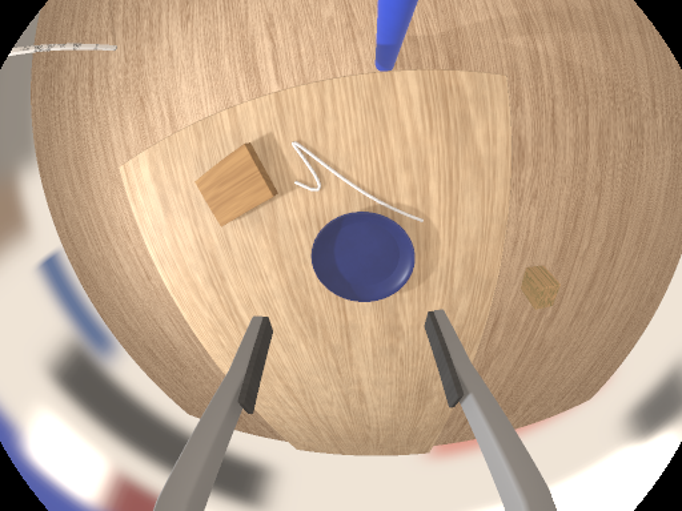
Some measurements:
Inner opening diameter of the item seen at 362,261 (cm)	19
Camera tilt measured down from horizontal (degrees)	60
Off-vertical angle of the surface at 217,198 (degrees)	90
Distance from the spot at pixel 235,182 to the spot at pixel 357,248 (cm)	26
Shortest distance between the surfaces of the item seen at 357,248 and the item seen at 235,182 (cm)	10
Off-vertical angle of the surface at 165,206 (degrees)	90
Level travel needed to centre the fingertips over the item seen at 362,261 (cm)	16
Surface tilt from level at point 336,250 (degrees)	0
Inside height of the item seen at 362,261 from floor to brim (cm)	2
